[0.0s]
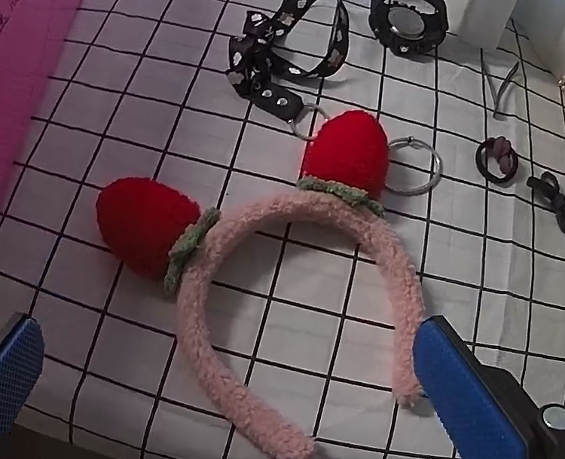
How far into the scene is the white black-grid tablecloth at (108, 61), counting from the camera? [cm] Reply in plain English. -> Its depth is about 32.9 centimetres.
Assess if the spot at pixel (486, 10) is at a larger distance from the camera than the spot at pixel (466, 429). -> Yes.
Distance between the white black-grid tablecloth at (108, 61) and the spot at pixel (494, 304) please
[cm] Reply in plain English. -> ~34.3 centimetres
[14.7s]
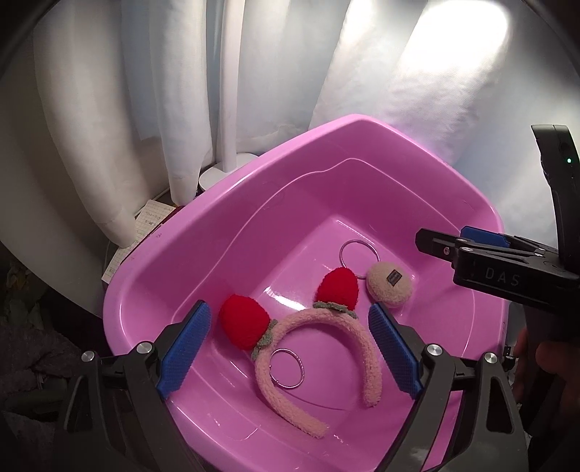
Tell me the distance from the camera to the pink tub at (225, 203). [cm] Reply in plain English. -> 14.4 centimetres.
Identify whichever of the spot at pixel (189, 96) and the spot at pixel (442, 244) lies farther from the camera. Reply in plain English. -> The more distant is the spot at pixel (189, 96).
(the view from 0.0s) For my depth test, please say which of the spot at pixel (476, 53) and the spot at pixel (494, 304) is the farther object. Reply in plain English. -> Looks like the spot at pixel (476, 53).
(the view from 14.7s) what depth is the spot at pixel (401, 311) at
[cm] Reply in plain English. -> About 30.4 centimetres from the camera.
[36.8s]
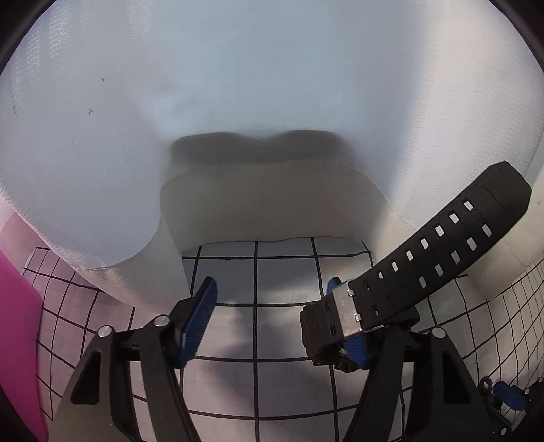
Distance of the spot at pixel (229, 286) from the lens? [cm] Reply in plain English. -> Maybe 17.1 centimetres.
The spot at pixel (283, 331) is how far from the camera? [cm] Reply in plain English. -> I'd say 14.4 centimetres.
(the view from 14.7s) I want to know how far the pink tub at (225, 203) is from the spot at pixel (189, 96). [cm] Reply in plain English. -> About 19.1 centimetres, straight-line.
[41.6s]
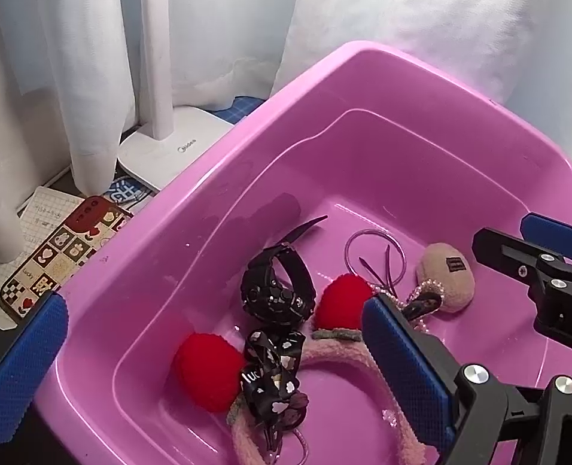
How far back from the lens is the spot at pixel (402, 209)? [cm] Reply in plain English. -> Maybe 39.0 centimetres.
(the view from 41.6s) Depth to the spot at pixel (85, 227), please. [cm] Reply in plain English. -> Roughly 34.6 centimetres from the viewpoint.
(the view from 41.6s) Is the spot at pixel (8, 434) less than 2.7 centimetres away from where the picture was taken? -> No.
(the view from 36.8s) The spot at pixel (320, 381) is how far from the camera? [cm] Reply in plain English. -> Estimated at 11.6 centimetres.
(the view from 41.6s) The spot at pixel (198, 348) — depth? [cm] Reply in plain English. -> Depth: 24.9 centimetres.
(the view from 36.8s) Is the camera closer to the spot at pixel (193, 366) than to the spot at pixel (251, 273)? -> Yes.
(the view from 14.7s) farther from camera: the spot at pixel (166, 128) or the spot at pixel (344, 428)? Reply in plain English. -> Farther: the spot at pixel (166, 128)
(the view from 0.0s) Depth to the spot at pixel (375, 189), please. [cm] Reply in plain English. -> The spot at pixel (375, 189) sits about 28.9 centimetres away.
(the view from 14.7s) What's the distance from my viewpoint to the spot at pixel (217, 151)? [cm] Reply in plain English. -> Estimated at 37.2 centimetres.
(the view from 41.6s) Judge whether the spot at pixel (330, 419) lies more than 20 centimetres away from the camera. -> Yes.
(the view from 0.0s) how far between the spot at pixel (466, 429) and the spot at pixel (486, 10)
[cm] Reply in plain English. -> Close to 36.5 centimetres.
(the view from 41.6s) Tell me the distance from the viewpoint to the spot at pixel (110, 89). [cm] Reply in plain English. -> About 28.7 centimetres from the camera.
